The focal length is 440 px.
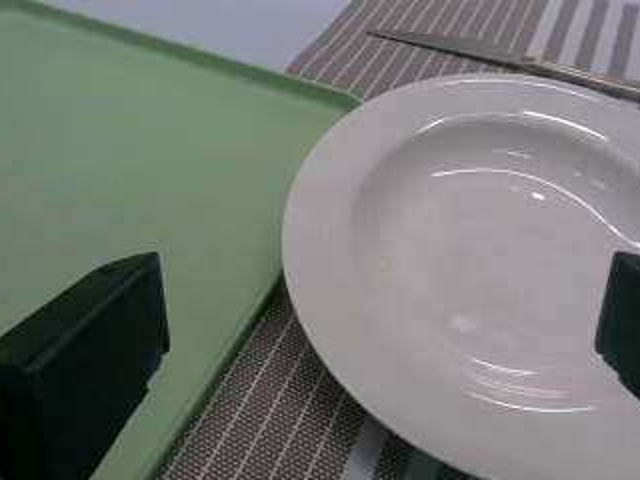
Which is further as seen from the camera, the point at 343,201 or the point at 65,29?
the point at 65,29

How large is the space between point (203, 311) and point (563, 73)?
28.3 cm

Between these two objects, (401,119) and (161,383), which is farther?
(401,119)

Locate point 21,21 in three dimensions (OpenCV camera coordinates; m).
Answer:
(-0.257, -0.189, 0.384)

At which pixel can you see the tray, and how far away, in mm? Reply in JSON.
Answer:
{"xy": [67, 171], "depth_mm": 280}

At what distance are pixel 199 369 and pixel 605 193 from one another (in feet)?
0.74

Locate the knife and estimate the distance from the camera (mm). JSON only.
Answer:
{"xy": [537, 67], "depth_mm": 299}

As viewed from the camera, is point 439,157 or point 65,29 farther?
point 65,29

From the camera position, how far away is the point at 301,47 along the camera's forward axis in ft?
1.10

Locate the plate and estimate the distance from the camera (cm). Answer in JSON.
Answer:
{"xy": [507, 251], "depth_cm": 21.7}

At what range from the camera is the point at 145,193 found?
0.27 meters

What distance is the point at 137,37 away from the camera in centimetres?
34.5

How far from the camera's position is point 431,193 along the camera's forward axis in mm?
238

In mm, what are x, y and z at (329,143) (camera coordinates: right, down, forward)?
(5, -51, 229)

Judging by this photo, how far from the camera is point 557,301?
20.2cm

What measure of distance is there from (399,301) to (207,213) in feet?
0.40

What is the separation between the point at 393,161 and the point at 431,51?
5.61 inches

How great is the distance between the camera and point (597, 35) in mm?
320

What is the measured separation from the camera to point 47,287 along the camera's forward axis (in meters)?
0.23

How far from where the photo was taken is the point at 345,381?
0.536 feet
